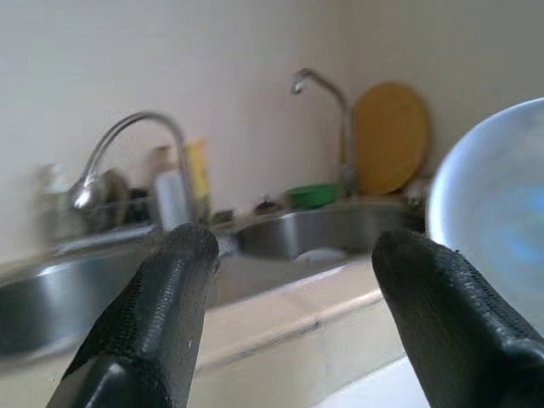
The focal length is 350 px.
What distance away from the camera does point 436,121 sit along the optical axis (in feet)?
2.598

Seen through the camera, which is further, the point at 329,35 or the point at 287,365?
the point at 329,35

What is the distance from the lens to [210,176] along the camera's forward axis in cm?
85.1

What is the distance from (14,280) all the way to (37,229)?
0.491 feet

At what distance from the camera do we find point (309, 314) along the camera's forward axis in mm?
311

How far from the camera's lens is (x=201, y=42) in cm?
83.5

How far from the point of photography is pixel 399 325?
88 mm

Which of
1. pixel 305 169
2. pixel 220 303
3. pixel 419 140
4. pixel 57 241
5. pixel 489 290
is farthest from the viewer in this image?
pixel 305 169

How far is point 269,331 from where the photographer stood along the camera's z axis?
0.953 ft

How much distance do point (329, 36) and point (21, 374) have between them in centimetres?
99.4

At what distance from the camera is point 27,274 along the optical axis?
1.954ft

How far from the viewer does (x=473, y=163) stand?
0.555 ft

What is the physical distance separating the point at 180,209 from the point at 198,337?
0.697m

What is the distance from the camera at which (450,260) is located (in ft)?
0.238

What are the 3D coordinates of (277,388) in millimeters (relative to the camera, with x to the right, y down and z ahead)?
(2, 154, 290)

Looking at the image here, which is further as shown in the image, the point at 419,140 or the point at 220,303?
the point at 419,140

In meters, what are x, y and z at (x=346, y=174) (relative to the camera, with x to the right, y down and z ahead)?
(0.191, -0.079, 0.926)

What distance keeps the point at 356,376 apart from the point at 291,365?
0.255 feet

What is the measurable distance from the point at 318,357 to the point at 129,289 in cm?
27.5

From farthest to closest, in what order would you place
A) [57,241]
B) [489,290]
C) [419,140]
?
[419,140] > [57,241] > [489,290]

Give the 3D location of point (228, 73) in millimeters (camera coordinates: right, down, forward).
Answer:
(-115, -325, 860)

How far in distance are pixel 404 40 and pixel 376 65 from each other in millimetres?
94

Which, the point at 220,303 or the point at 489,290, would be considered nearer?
the point at 489,290
